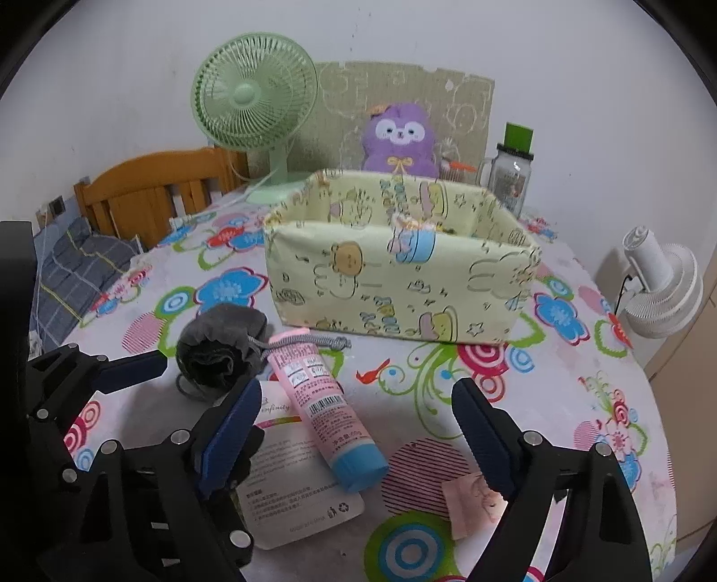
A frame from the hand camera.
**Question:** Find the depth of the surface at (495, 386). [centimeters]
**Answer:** 19.2

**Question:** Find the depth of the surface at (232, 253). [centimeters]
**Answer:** 33.6

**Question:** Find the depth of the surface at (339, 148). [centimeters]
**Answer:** 55.0

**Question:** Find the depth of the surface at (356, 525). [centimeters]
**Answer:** 12.0

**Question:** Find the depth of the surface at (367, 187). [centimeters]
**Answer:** 28.5

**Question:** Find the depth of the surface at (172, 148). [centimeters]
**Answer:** 56.4

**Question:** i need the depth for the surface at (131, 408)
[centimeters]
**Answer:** 16.0

